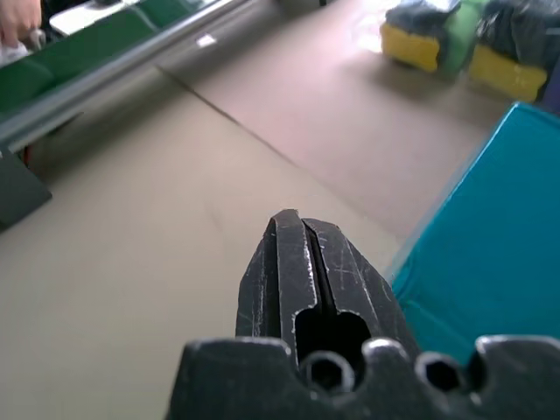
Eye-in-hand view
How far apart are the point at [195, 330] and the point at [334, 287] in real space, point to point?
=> Approx. 15.9 centimeters
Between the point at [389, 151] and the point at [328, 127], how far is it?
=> Approx. 5.8 centimeters
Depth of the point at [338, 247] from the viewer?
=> Approx. 7.7 centimeters
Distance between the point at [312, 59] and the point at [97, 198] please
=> Approx. 25.6 centimeters
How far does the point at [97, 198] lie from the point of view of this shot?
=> Approx. 27.4 centimeters
